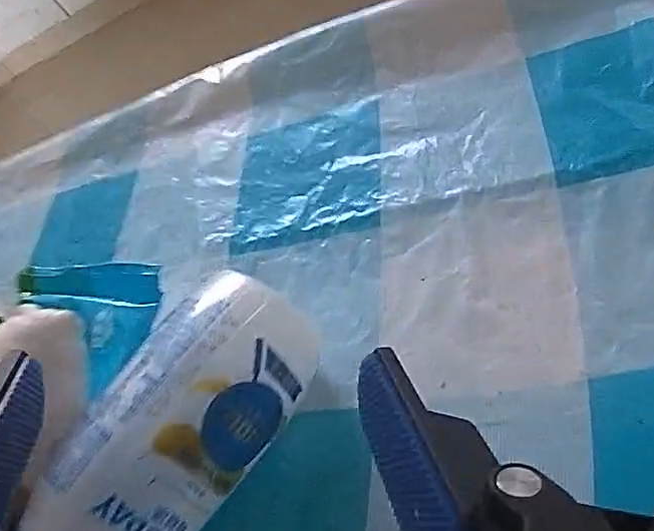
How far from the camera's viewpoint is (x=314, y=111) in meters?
0.23

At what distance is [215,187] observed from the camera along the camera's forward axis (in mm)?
234

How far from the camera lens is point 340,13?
1213mm

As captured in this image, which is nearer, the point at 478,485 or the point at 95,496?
the point at 478,485

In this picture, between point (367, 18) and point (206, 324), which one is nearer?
point (206, 324)

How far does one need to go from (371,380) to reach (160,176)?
0.17m

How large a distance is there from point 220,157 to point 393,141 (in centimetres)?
7.3

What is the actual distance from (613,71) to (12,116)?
185.7 centimetres

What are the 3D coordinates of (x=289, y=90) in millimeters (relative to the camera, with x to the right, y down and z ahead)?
(-14, -70, 243)

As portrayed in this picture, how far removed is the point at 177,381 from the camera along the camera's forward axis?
0.14m

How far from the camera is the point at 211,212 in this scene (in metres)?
0.23

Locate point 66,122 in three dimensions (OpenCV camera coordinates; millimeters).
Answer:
(-677, -373, 1491)

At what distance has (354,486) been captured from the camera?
15.5 centimetres

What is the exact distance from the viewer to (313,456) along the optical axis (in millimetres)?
164

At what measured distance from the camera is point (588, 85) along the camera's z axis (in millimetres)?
183

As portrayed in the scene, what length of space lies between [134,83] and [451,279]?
142.6 centimetres

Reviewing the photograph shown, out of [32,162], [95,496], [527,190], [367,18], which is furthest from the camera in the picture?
[32,162]
